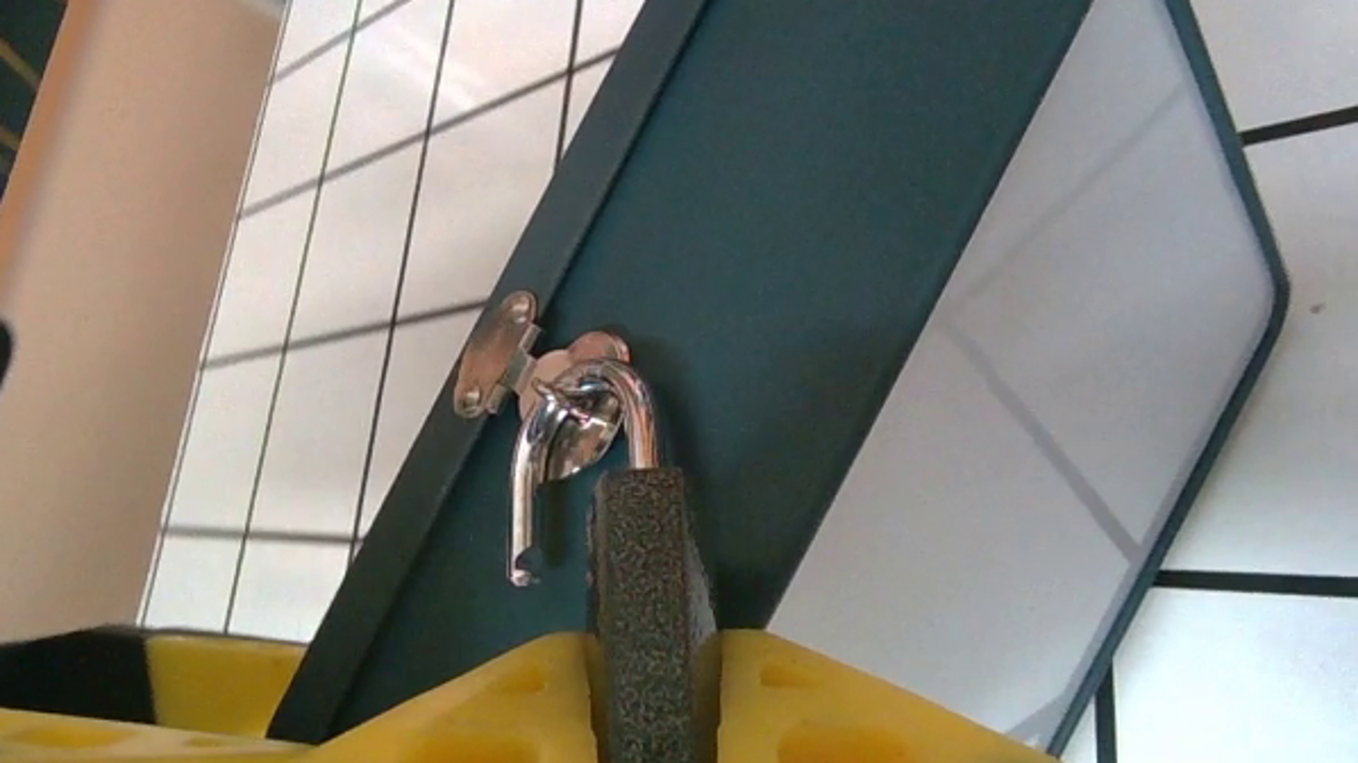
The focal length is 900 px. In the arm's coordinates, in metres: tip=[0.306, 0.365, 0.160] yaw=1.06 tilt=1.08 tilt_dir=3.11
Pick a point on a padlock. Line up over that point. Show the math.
Padlock: at (641, 577)
Spot straight below the gripper: (1083, 724)
Error right in the image ≈ 0.011 m (as if seen from straight overhead; perspective puts the point's pixel left of the landing spot)
Error up in the image ≈ 0.007 m
Image right, in the arm's axes = (cos(yaw), sin(yaw)) = (cos(1.06), sin(1.06)) = (0.489, 0.872)
Image up, in the arm's axes = (-sin(yaw), cos(yaw)) = (-0.872, 0.489)
Move = error right * image right + error up * image up = 0.011 * (0.489, 0.872) + 0.007 * (-0.872, 0.489) = (-0.001, 0.013) m
Goal = tip + move = (0.306, 0.365) + (-0.001, 0.013) = (0.305, 0.378) m
Distance to move = sqrt((-0.001)^2 + 0.013^2) = 0.013 m
Lined up already (within 0.02 m)? 0.013 < 0.02, so yes
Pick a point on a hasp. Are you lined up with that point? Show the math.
Hasp: at (496, 357)
Spot straight below the gripper: (1083, 724)
Error right in the image ≈ -0.035 m
Error up in the image ≈ 0.050 m
Image right, in the arm's axes = (cos(yaw), sin(yaw)) = (cos(1.06), sin(1.06)) = (0.489, 0.872)
Image up, in the arm's axes = (-sin(yaw), cos(yaw)) = (-0.872, 0.489)
Move = error right * image right + error up * image up = -0.035 * (0.489, 0.872) + 0.050 * (-0.872, 0.489) = (-0.061, -0.006) m
Goal = tip + move = (0.306, 0.365) + (-0.061, -0.006) = (0.245, 0.359) m
Distance to move = sqrt((-0.061)^2 + (-0.006)^2) = 0.061 m
Lined up (within 0.02 m)? 0.061 >= 0.02, so no
